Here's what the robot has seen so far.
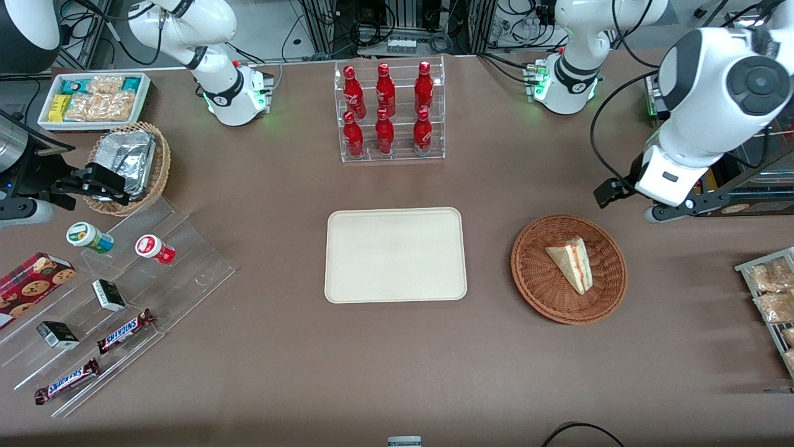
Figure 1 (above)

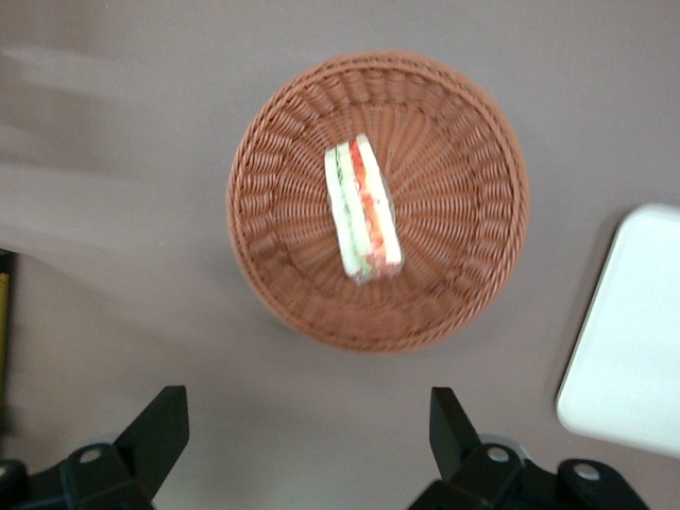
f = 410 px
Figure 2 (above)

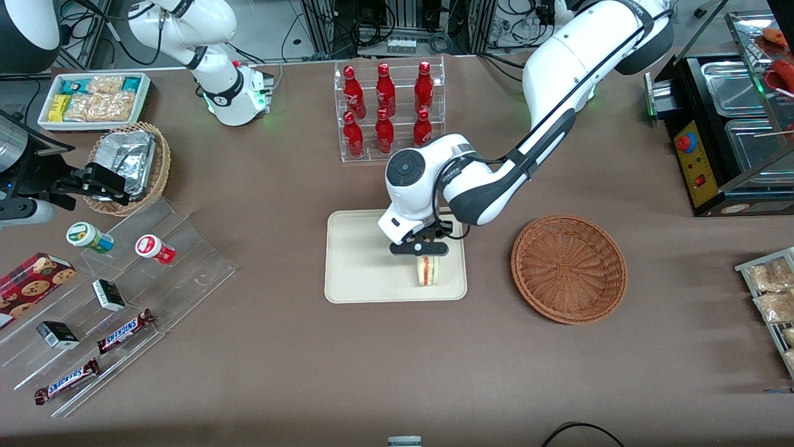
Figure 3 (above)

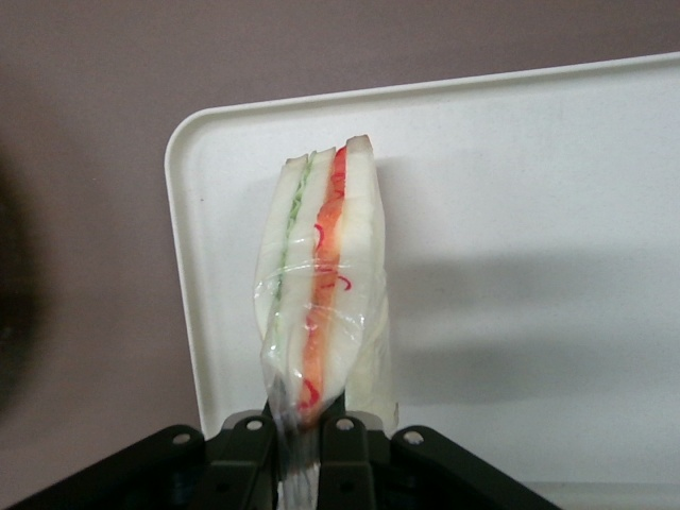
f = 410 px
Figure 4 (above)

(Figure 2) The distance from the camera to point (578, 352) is 18.3 inches.
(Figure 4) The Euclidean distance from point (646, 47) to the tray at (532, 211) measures 4.0 inches.
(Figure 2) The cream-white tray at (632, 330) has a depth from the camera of 18.2 inches.
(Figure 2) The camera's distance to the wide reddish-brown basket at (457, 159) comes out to 16.7 inches.
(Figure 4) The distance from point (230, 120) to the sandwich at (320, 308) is 6.2 inches.
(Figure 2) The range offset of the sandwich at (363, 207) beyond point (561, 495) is 10.5 inches.
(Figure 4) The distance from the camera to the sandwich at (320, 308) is 5.9 inches.
